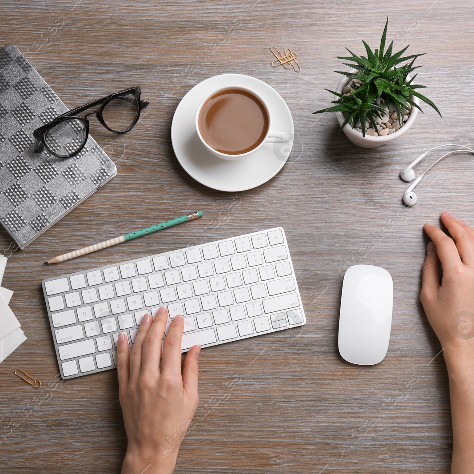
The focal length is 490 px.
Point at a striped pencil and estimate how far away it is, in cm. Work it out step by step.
Location: (126, 237)
Opposite edges: (48, 263), (202, 213)
Size in pixels = √((202 - 48)² + (263 - 213)²) = 162 px
Real size ≈ 18.6 cm
Depth = focal length × real size / size in pixels = 490 × 18.6 / 162 = 56.3 cm
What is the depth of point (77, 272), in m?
0.561
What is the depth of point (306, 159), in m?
0.581
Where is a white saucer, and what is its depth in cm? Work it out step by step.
Location: (225, 168)
Opposite edges: (172, 133), (291, 145)
Size in pixels = √((291 - 172)² + (145 - 133)²) = 120 px
Real size ≈ 13.8 cm
Depth = focal length × real size / size in pixels = 490 × 13.8 / 120 = 56.4 cm
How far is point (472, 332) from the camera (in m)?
0.552
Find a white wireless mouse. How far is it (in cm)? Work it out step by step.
Location: (365, 315)
Opposite edges: (362, 364), (369, 265)
Size in pixels = √((369 - 362)² + (364 - 265)²) = 99 px
Real size ≈ 11.1 cm
Depth = focal length × real size / size in pixels = 490 × 11.1 / 99 = 54.9 cm
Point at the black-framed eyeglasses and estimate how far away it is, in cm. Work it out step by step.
Location: (77, 127)
Opposite edges: (33, 149), (147, 101)
Size in pixels = √((147 - 33)² + (149 - 101)²) = 124 px
Real size ≈ 14.1 cm
Depth = focal length × real size / size in pixels = 490 × 14.1 / 124 = 55.7 cm
